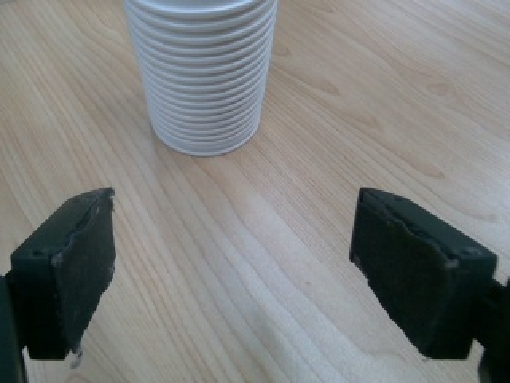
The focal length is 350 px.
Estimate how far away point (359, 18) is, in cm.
27.7
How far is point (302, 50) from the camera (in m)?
0.26
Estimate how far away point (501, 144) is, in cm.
21.2
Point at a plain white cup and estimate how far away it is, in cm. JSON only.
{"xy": [201, 39], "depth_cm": 14.5}
